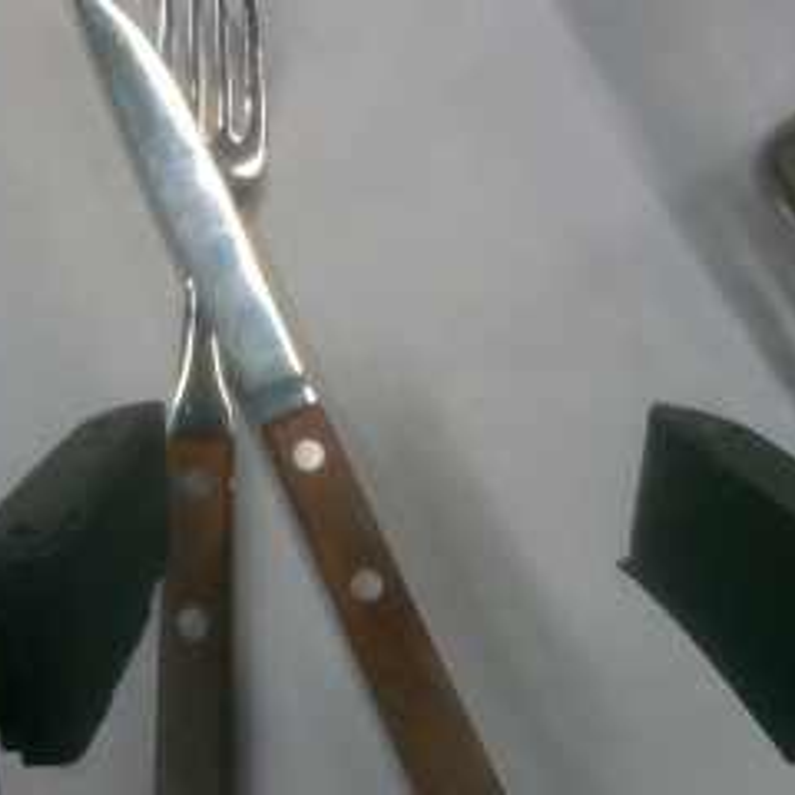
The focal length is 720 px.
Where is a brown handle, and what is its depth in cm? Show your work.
Pixel: (432, 737)
Opposite edges: (347, 625), (410, 595)
Apparent span = sqrt((410 - 347)**2 + (625 - 595)**2) = 70 px
Physical span ~ 1.3 cm
Depth = focal length * physical span / apparent span = 720 * 1.3 / 70 = 13.4 cm
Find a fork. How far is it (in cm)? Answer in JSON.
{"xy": [216, 74], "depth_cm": 16.3}
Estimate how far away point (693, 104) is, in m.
0.163
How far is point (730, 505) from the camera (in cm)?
7.9
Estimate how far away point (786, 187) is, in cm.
15.7
